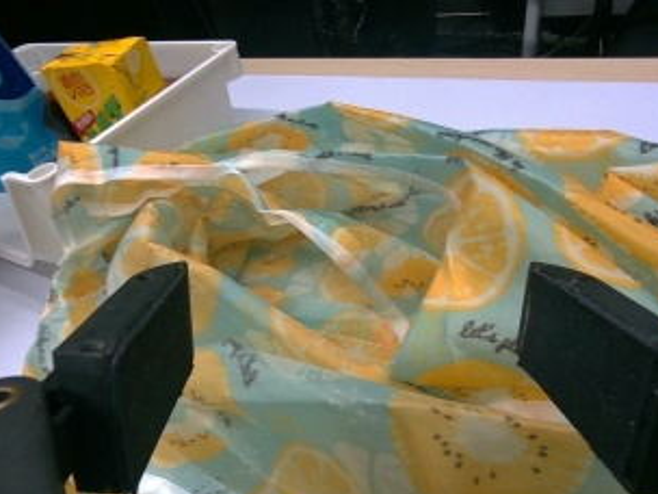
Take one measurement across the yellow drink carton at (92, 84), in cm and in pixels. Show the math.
True size ≈ 7.4 cm
Opposite edges: (61, 106), (148, 48)
Size in the image = √((148 − 61)² + (106 − 48)²) = 105 px
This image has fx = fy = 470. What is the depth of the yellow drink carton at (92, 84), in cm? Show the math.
Distance from the camera = focal length × true size ÷ size in the image = 470 × 7.4 ÷ 105 = 33.1 cm
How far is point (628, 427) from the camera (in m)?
0.07
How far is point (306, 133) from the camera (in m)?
0.22
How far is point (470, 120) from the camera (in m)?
0.36
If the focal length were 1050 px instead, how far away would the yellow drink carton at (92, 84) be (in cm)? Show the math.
Distance from the camera = focal length × true size ÷ size in the image = 1050 × 7.4 ÷ 105 = 74.0 cm
